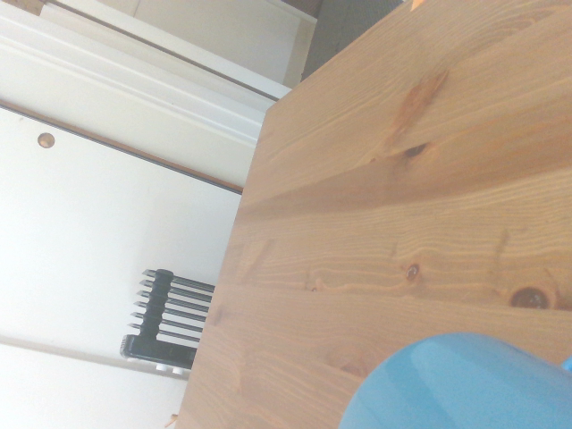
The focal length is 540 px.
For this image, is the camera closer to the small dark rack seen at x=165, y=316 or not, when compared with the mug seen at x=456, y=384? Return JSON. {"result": false}
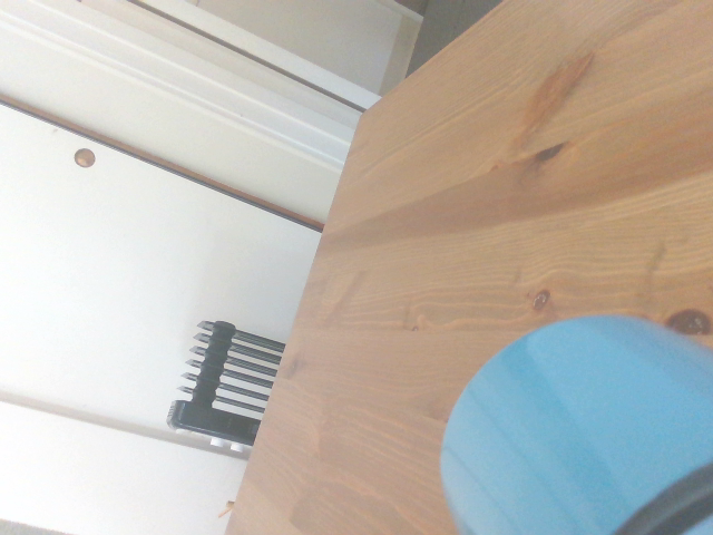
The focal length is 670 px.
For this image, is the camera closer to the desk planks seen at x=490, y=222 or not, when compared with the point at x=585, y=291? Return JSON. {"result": false}
